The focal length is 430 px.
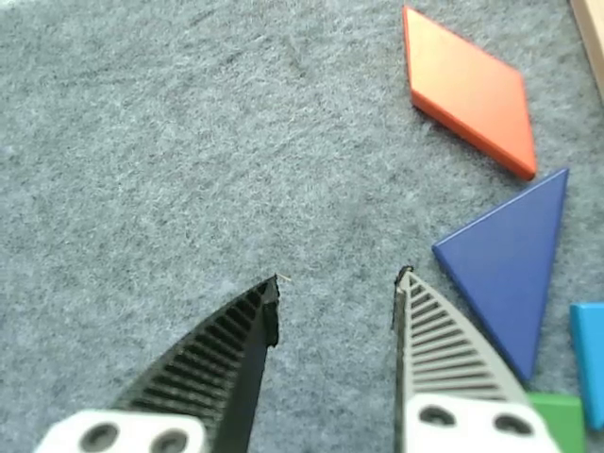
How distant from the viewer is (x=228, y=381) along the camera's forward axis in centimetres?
8.7

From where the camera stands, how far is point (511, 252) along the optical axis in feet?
0.419

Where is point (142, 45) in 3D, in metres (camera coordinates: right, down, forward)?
(-0.071, -0.080, 0.190)

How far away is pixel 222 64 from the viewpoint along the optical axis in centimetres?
17.8

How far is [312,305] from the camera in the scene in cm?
14.8

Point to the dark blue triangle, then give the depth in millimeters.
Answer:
(510,260), 128 millimeters

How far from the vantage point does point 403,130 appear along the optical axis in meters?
0.153

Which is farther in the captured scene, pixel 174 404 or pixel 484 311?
pixel 484 311

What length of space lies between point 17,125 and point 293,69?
0.438ft

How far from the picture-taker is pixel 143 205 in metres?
0.173

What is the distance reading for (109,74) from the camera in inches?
7.54

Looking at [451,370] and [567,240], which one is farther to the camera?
[567,240]

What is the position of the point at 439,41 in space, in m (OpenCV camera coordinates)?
(0.047, -0.063, 0.146)

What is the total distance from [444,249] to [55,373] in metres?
0.154

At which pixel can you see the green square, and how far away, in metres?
(562, 419), 0.116 metres

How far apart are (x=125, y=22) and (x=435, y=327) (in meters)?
0.189

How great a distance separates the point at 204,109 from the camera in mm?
175

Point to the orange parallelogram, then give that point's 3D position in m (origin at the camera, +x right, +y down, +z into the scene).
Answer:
(468, 90), at (0.055, -0.045, 0.140)

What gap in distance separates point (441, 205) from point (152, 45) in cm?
14.2

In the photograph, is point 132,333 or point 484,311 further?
point 132,333
